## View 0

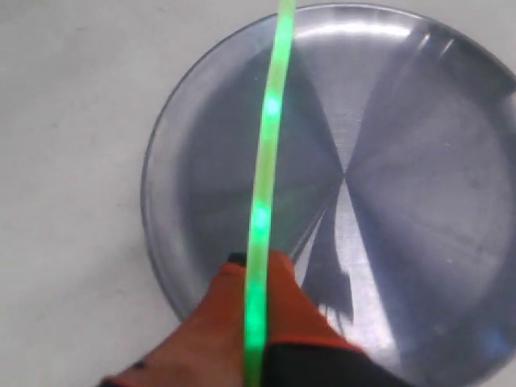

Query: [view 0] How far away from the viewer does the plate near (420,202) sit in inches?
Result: 9.7 inches
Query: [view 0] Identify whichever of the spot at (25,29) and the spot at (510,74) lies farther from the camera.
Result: the spot at (25,29)
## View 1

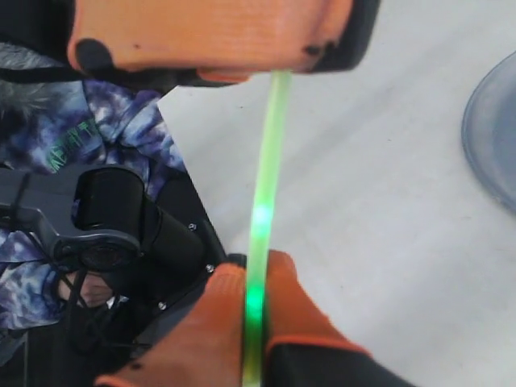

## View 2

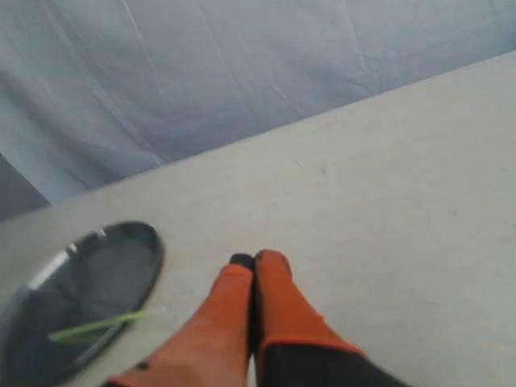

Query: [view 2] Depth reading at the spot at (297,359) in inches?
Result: 2.6 inches
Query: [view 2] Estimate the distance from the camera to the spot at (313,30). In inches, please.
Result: 27.2 inches
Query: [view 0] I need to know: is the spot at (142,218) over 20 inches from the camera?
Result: no
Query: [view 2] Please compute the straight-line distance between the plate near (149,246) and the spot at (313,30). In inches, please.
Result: 17.7 inches
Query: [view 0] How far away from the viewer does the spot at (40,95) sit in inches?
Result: 11.5 inches
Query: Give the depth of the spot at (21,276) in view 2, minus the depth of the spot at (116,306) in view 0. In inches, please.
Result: 16.6 inches
